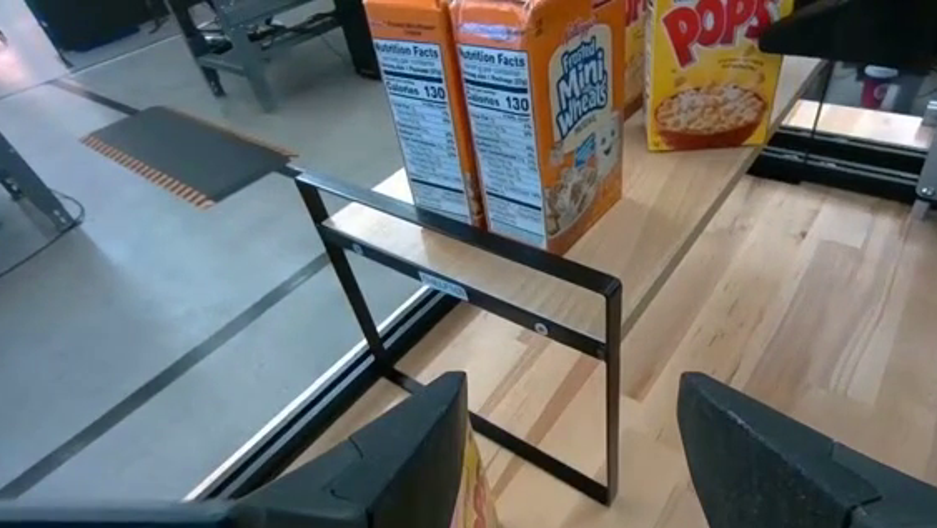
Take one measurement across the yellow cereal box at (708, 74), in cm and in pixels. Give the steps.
Actual size ~ 7.4 cm
Edge pixels: (648, 74), (778, 74)
Size in pixels = 778 - 648 = 130 px
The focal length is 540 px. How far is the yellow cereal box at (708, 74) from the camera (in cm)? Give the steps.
Depth = focal length * actual size / size in pixels = 540 * 7.4 / 130 = 30.7 cm
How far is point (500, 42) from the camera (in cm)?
20.8
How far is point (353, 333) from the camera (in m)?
1.681
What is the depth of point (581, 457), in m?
0.358
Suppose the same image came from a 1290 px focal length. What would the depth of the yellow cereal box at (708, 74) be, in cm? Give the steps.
Depth = focal length * actual size / size in pixels = 1290 * 7.4 / 130 = 73.4 cm
